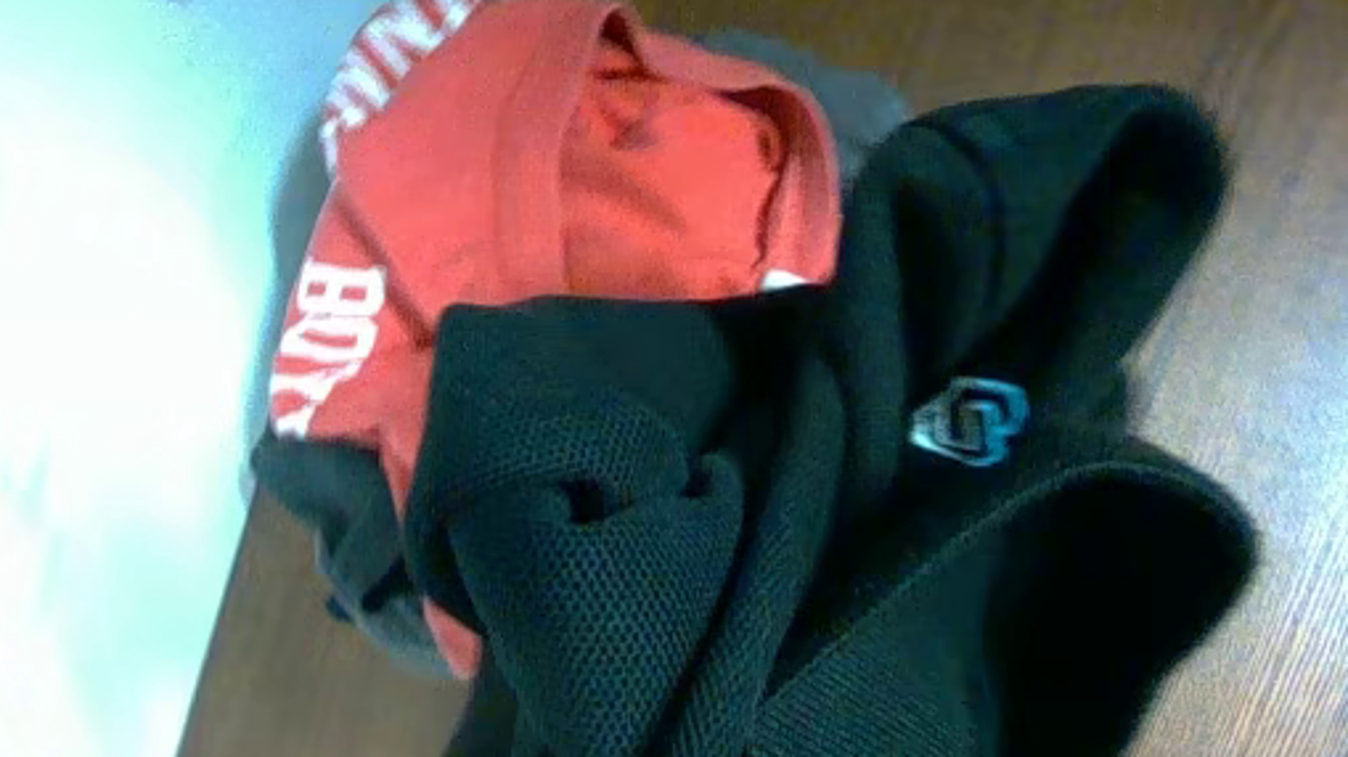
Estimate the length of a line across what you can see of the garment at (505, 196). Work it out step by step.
Physical size ≈ 20.6 cm
Endpoints: (286, 312), (752, 66)
Size in pixels = √((752 − 286)² + (312 − 66)²) = 527 px
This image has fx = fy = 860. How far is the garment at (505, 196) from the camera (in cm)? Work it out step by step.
Depth = focal length × physical size ÷ size in pixels = 860 × 20.6 ÷ 527 = 33.6 cm
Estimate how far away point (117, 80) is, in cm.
34.7
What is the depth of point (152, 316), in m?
0.399
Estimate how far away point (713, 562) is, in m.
0.096
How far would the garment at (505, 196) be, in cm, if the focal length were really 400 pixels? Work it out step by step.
Depth = focal length × physical size ÷ size in pixels = 400 × 20.6 ÷ 527 = 15.6 cm
